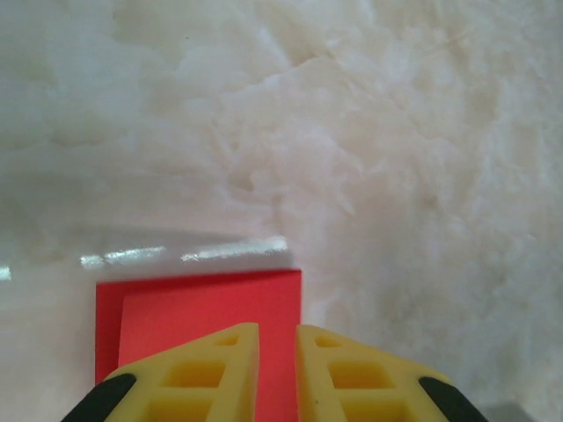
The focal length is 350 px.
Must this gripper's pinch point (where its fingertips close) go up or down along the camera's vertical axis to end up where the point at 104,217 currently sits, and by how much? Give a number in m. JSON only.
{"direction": "up", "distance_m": 0.033}

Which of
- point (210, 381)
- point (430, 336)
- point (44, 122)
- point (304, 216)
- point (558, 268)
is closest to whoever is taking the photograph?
point (210, 381)

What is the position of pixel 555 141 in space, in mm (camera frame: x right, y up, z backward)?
(307, 79, -375)

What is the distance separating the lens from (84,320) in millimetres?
133

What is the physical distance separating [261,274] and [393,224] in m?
0.104

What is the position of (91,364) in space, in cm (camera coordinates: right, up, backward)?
(-7.2, -5.9, -13.4)

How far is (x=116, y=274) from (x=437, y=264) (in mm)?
216

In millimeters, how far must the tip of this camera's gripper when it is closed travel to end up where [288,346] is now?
90

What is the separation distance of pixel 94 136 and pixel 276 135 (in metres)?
0.086

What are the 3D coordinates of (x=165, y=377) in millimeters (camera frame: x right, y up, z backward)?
(-21, -31, -64)

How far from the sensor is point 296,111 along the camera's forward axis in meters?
0.190

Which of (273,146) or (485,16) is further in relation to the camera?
(485,16)

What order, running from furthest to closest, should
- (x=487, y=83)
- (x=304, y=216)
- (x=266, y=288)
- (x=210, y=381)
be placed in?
(x=487, y=83) > (x=304, y=216) > (x=266, y=288) > (x=210, y=381)

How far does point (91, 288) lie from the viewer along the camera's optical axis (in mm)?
135

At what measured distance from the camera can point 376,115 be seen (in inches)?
8.81

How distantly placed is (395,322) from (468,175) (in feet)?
0.458

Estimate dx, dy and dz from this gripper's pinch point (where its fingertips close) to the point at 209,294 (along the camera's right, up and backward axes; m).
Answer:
(-0.030, -0.001, -0.057)

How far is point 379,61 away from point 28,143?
0.203 m

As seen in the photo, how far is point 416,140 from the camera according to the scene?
0.245 metres

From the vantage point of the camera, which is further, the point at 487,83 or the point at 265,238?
the point at 487,83

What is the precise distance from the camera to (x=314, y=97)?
197 mm

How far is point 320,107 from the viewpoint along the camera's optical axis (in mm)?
199

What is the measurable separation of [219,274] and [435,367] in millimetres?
184

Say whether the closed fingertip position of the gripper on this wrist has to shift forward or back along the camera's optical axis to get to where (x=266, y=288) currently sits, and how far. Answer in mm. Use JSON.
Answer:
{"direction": "forward", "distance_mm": 74}

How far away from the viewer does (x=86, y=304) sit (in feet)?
0.438

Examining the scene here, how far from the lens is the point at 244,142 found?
0.172m

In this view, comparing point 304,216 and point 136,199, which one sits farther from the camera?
point 304,216
